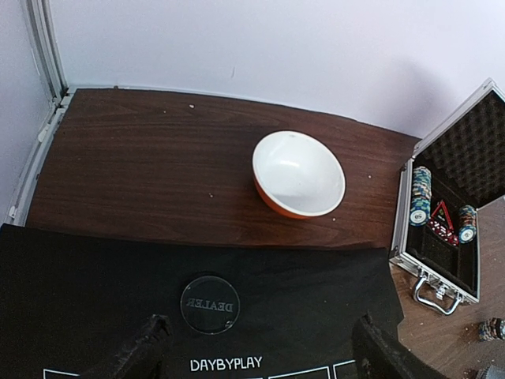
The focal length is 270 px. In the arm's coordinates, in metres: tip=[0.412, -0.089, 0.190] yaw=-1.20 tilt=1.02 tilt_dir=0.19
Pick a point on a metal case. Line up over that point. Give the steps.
Metal case: pixel (470, 114)
Where the gripper would land: (214, 340)
Error right in the picture ~ 0.342 m
Error up in the picture ~ 0.275 m
Picture right, in the arm's axes = (cos(yaw), sin(yaw)) = (cos(-1.20), sin(-1.20)) = (0.362, -0.932)
Picture up, in the arm's axes = (-sin(yaw), cos(yaw)) = (0.932, 0.362)
Move = error right * picture right + error up * picture up = 0.342 * (0.362, -0.932) + 0.275 * (0.932, 0.362) = (0.380, -0.219) m
Target = tip + move = (0.412, -0.089) + (0.380, -0.219) = (0.792, -0.308) m
Length of the move = sqrt(0.380**2 + (-0.219)**2) = 0.439 m
Lined up already (within 0.02 m)? 0.439 >= 0.02, so no
